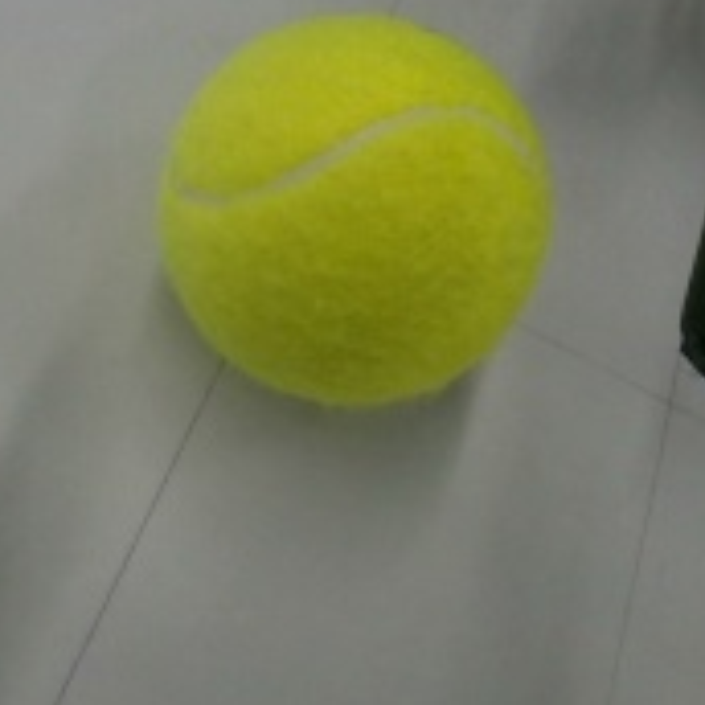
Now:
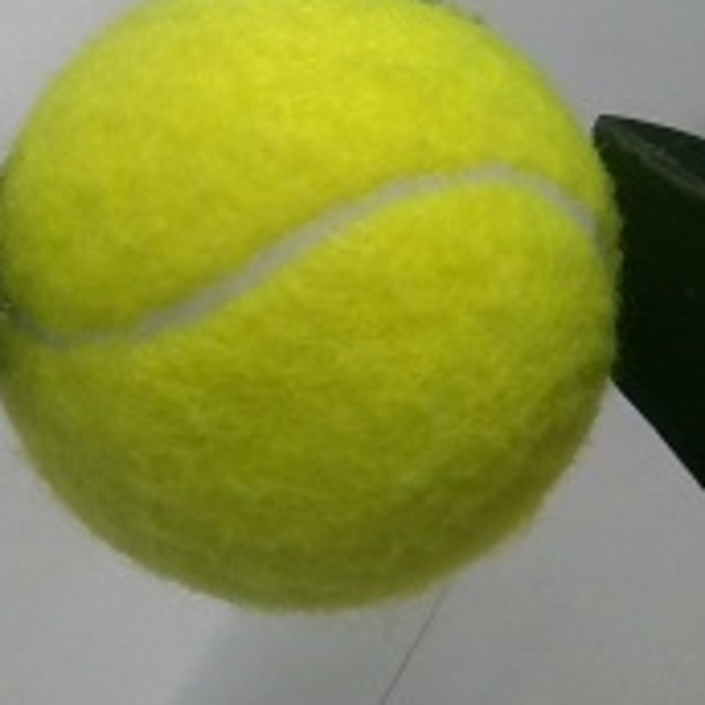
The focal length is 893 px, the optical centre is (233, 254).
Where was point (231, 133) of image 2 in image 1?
moved
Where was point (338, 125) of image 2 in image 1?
moved
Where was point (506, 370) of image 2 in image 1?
moved
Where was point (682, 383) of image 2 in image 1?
on the gripper
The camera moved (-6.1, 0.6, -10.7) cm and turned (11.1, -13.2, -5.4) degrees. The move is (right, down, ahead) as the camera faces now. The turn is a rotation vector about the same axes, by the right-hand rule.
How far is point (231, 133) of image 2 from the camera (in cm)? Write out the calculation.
In image 1: it moved, so can't triangulate
Depth by eye ≈ 6.3 cm
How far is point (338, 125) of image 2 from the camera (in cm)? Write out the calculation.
In image 1: it moved, so can't triangulate
Depth by eye ≈ 6.2 cm
